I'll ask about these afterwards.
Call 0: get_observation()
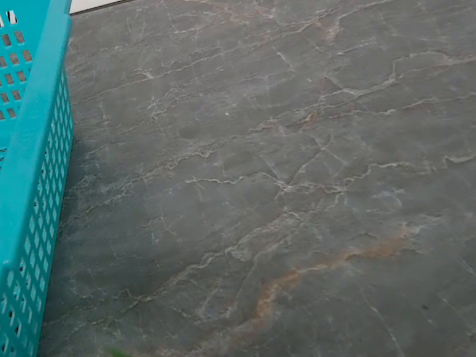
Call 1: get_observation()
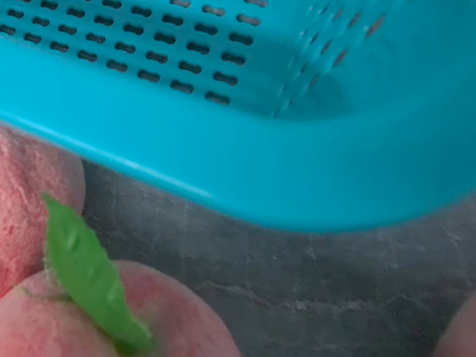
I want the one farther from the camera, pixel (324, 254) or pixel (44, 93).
pixel (324, 254)
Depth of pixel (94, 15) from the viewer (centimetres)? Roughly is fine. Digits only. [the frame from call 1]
18
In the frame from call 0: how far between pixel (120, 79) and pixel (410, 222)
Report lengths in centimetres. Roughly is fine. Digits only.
22
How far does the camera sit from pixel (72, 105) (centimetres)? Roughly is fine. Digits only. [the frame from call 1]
6
